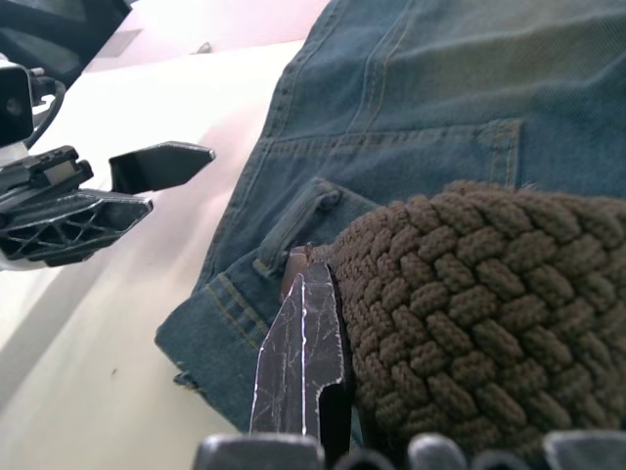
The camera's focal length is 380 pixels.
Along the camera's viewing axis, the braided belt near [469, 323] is 5.9 centimeters out.
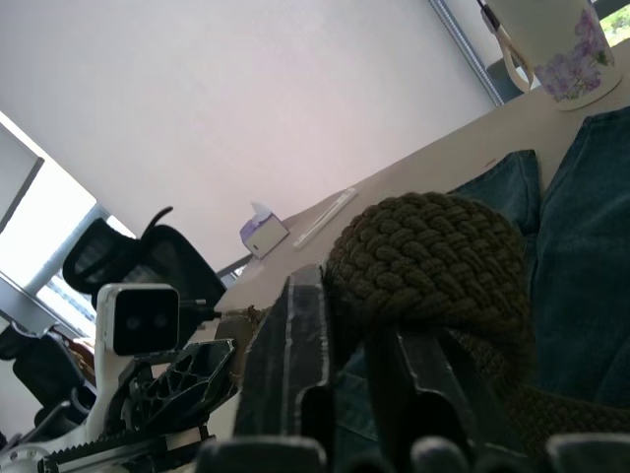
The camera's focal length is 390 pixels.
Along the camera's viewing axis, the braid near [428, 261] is 7.4 centimeters out.
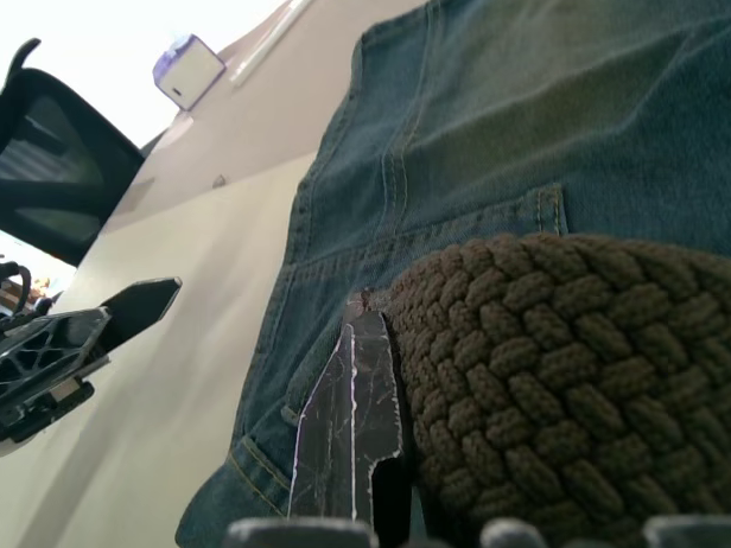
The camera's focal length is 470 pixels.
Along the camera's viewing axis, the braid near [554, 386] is 5.9 centimeters out.
